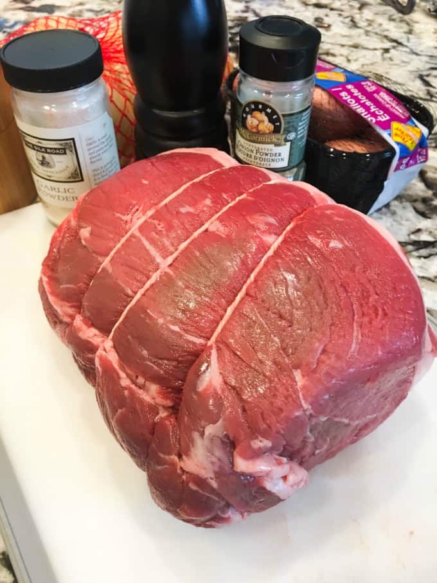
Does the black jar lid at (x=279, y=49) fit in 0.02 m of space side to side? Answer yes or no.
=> no
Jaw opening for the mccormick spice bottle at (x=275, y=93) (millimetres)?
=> 44 mm
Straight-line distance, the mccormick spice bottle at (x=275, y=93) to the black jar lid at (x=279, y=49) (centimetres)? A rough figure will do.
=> My estimate is 3 cm.
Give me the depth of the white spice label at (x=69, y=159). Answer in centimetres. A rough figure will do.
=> I'd say 48 cm.
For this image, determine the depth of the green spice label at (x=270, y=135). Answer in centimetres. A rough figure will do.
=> That's 49 cm.
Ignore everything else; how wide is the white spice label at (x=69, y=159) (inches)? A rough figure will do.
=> Approximately 2 in.
